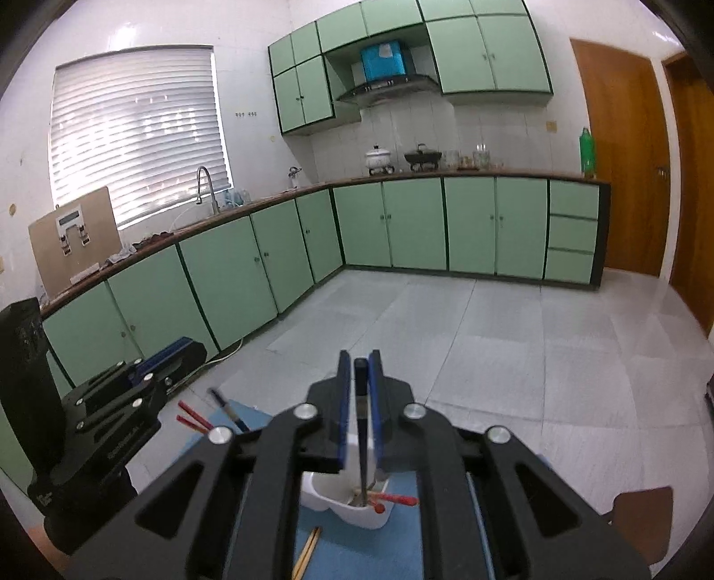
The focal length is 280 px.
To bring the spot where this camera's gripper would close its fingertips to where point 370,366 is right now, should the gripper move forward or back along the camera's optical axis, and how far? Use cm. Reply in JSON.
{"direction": "back", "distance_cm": 2.0}

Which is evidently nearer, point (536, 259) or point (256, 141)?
point (536, 259)

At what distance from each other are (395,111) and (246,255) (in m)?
1.800

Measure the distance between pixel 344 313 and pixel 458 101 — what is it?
1.839 metres

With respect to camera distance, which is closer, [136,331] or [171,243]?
[136,331]

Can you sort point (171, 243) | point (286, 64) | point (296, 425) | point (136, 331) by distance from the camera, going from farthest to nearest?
point (286, 64) → point (171, 243) → point (136, 331) → point (296, 425)

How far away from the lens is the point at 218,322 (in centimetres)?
143.8

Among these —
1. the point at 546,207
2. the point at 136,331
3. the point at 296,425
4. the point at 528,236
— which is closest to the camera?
the point at 296,425

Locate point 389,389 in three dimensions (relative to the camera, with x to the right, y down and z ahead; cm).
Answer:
(1.1, 3.5, 9.4)

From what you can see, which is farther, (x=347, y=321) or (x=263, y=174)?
(x=263, y=174)

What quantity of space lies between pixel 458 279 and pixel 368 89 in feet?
5.348

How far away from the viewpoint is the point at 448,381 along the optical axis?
1.110 m

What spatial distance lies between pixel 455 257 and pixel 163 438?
2.150 m

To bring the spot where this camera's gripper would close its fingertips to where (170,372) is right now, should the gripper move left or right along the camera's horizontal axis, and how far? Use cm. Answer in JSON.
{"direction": "left", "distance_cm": 12.2}

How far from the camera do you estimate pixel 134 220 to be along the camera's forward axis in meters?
1.325

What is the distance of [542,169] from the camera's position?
5.464 feet

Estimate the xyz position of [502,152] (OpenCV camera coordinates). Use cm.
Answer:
(116.5, -113.7, 178.4)

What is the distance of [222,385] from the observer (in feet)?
4.196

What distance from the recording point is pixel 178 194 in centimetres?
158.2

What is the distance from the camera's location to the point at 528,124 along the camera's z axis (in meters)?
1.548

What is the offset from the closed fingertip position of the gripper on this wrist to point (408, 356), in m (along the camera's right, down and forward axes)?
(0.245, 0.275, 1.177)

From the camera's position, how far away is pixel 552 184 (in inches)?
51.19

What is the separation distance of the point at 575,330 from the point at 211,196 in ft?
8.533

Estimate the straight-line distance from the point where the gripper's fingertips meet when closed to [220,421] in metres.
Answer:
0.464

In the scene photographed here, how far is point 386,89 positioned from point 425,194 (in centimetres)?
90.9

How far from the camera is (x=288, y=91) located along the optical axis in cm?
198.7

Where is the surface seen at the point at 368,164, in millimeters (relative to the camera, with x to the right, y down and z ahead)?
(80, -1071, 2120)
